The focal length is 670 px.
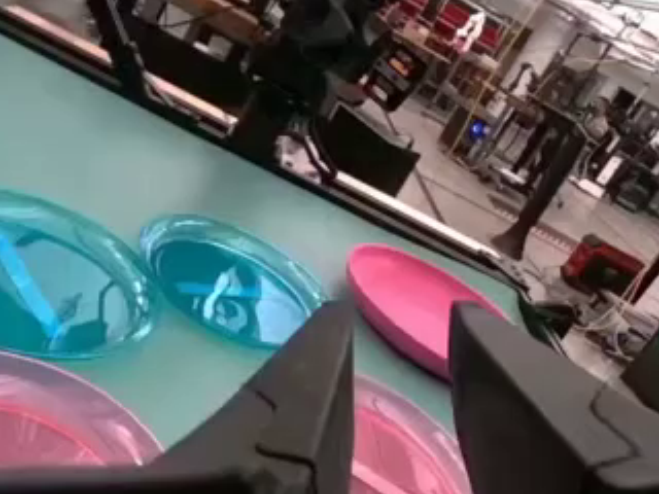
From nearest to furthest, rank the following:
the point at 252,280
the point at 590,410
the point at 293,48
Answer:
the point at 590,410, the point at 252,280, the point at 293,48

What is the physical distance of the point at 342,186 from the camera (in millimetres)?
830

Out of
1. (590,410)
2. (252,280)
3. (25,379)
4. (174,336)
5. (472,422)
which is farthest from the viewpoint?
(252,280)

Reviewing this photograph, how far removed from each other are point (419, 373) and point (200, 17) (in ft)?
5.829

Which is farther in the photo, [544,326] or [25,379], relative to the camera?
[544,326]

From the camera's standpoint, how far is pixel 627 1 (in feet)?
16.102

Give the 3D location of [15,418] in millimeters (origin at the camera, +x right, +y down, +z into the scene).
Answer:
(-138, 75, 294)

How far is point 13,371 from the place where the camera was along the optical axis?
31.2 cm

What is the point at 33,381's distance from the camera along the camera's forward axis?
315 mm

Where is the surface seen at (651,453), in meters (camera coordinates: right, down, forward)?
(0.029, 0.019, 0.061)

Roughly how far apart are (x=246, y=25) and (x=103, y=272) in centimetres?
173.4

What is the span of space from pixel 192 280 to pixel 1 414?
19.3 cm

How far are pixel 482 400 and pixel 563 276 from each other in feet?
16.370

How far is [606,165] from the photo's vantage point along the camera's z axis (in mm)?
5084

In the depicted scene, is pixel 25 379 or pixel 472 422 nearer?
pixel 472 422

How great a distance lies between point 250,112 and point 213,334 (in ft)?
1.252

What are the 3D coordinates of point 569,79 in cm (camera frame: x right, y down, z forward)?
(185.2, -129.8, 511.9)

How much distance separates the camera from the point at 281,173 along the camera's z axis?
0.780 meters

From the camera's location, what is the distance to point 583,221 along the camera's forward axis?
16.599 feet

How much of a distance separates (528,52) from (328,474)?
18.227ft

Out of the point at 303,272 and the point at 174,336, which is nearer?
the point at 174,336

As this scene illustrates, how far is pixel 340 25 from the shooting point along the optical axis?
538 millimetres

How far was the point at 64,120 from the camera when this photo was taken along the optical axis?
1.999 feet
